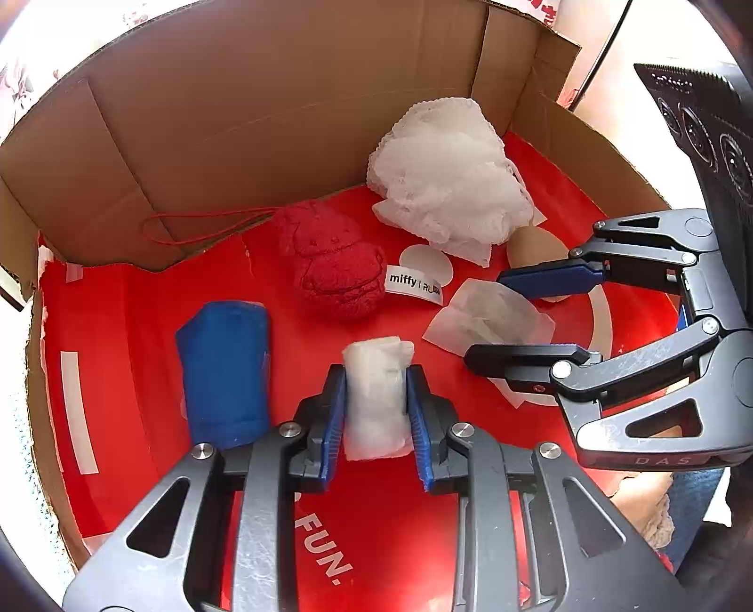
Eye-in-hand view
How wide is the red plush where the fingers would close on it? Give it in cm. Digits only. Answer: 4.4
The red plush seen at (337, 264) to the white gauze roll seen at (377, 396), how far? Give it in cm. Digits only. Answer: 5.9
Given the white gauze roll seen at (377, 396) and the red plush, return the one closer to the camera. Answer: white gauze roll
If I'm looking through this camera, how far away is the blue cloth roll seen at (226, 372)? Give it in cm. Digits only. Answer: 11.3
